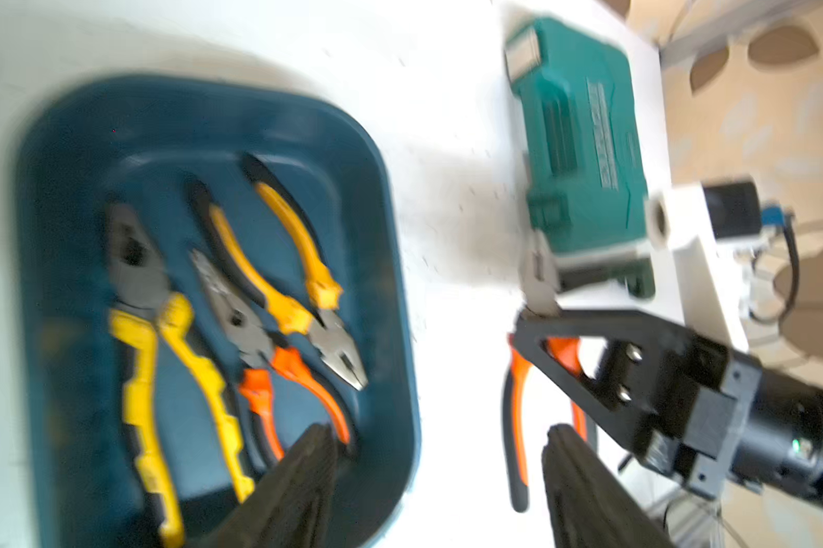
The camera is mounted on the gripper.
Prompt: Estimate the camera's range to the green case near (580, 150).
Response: approximately 37.8 centimeters

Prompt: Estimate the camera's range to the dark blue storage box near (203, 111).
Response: approximately 19.1 centimeters

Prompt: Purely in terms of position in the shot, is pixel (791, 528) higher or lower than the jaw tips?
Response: lower

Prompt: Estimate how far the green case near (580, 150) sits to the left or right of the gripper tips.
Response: right 15.1 centimeters

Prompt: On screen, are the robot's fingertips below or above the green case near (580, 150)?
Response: below

